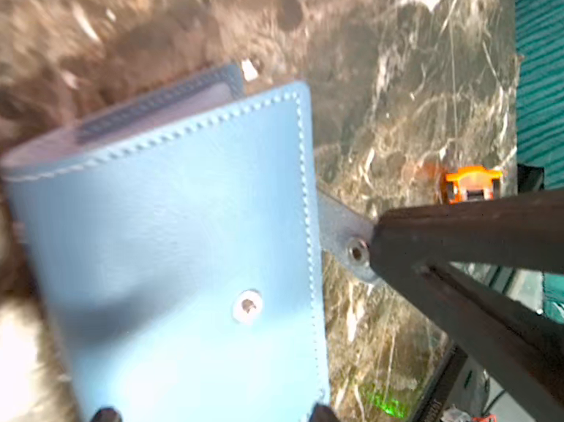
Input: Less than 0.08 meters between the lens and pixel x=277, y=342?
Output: Nope
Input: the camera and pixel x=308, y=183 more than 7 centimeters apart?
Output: Yep
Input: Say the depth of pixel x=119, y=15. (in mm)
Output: 118 millimeters or so.
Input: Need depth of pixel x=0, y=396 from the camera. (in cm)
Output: It's 11.0 centimeters away.
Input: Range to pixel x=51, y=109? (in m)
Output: Roughly 0.108 meters from the viewpoint.
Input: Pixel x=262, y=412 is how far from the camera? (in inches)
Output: The depth is 5.8 inches.
